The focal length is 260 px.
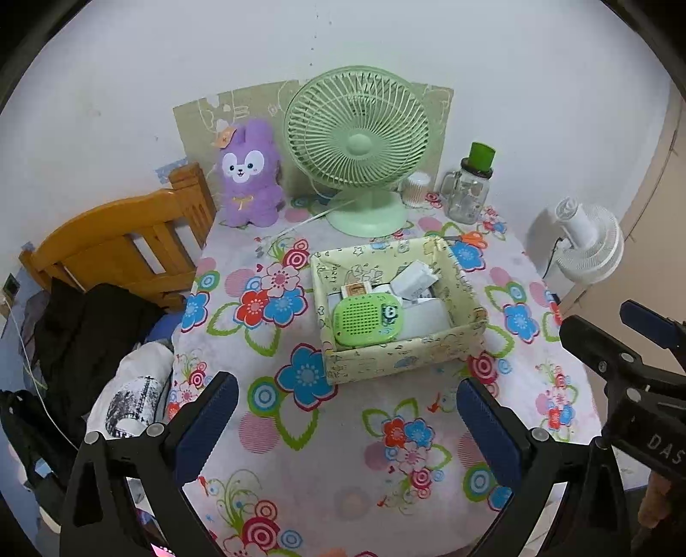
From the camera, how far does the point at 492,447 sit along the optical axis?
71 millimetres

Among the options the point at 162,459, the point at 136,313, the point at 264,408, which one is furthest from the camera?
the point at 136,313

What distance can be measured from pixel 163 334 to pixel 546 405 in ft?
3.173

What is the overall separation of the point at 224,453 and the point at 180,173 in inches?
21.36

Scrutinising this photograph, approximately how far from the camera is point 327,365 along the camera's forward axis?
0.920 ft

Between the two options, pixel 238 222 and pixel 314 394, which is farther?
pixel 238 222

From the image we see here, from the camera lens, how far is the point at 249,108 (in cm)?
40.6

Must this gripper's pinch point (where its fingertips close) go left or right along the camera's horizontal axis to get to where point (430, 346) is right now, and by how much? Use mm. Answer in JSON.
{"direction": "right", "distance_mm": 96}

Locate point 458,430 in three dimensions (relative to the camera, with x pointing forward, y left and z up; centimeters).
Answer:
(30.2, -15.3, -17.9)

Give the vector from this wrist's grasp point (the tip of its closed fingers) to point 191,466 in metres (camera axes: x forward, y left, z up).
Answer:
(-0.067, 0.051, -0.022)

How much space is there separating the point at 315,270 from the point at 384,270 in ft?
0.374

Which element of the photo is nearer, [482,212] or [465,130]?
[465,130]

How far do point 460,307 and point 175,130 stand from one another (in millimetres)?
653

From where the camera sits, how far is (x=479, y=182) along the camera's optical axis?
0.457m

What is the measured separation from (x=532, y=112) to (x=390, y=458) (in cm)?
82.2

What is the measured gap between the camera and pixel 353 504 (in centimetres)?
25.0

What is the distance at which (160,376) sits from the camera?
0.486 metres

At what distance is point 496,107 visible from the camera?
43.0 cm

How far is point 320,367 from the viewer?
0.360 metres

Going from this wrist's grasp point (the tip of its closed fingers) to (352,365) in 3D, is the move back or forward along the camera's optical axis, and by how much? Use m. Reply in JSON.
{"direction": "forward", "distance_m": 0.155}

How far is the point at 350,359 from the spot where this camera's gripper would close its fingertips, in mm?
144

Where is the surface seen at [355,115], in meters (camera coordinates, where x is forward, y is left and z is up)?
(0.281, -0.012, 0.238)

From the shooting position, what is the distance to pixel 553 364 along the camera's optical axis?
347mm

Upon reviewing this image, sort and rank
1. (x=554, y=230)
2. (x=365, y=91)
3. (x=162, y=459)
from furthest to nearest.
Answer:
(x=554, y=230) → (x=365, y=91) → (x=162, y=459)

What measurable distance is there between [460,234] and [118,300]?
3.381ft

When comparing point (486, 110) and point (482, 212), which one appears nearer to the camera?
point (486, 110)

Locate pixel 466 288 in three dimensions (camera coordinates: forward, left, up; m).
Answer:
(0.320, -0.158, 0.014)
